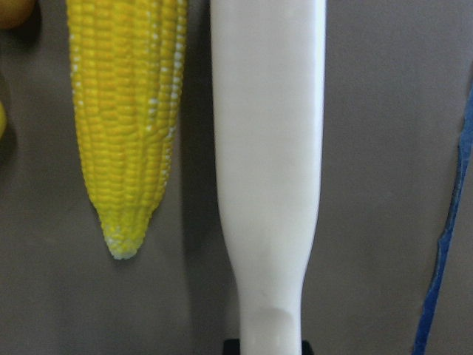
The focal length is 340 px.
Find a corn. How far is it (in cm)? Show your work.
Location: (127, 44)
Endpoints: (76, 129), (174, 129)
Size in the image = 174 − 76 = 98 px
Actual size ≈ 4.5 cm
Depth = focal length × actual size ÷ size in the image = 340 × 4.5 ÷ 98 = 15.6 cm
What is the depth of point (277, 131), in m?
0.107
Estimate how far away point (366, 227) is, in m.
0.221
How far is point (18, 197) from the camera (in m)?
0.196
